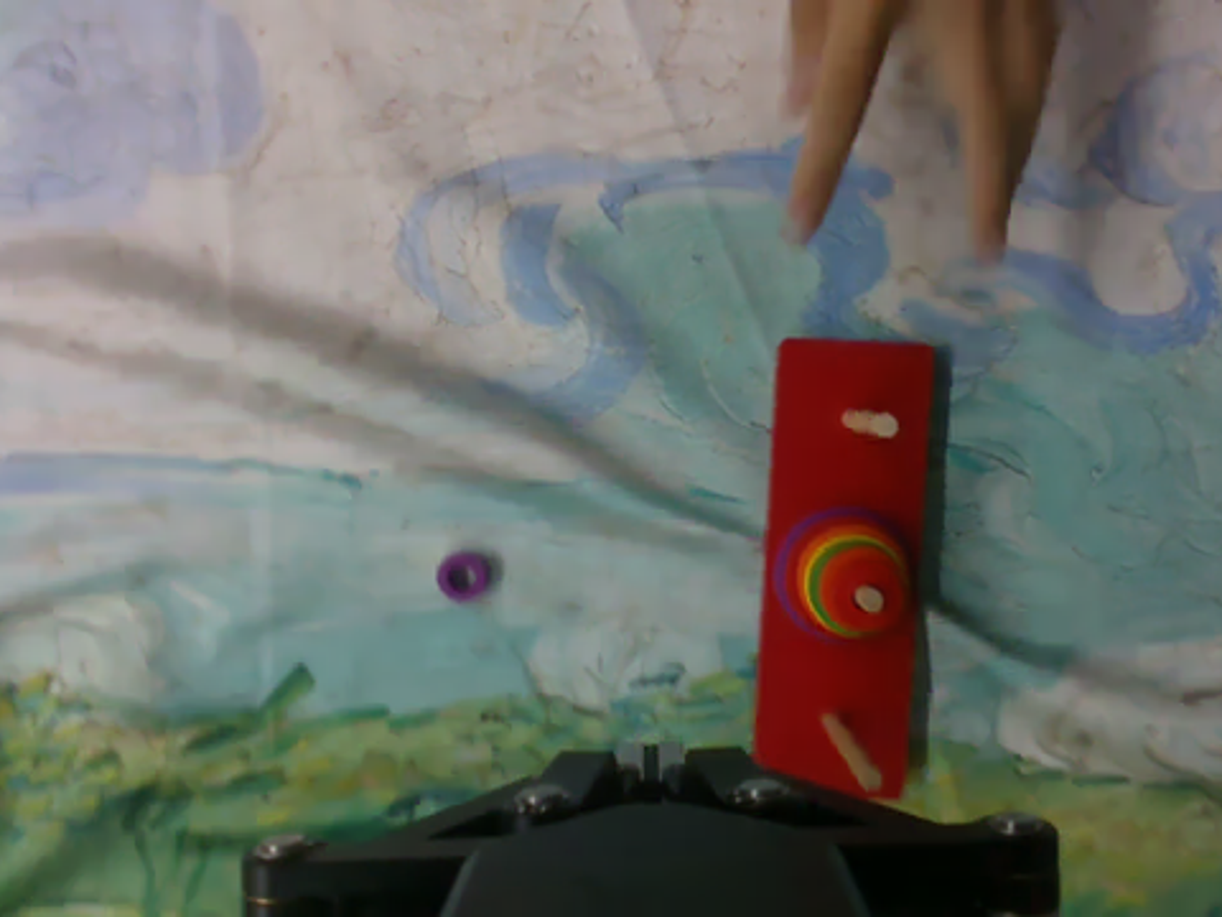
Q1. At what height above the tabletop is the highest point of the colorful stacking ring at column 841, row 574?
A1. 2.2in

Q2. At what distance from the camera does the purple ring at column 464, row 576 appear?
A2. 17.8in

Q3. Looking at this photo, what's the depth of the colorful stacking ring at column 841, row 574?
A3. 16.3in

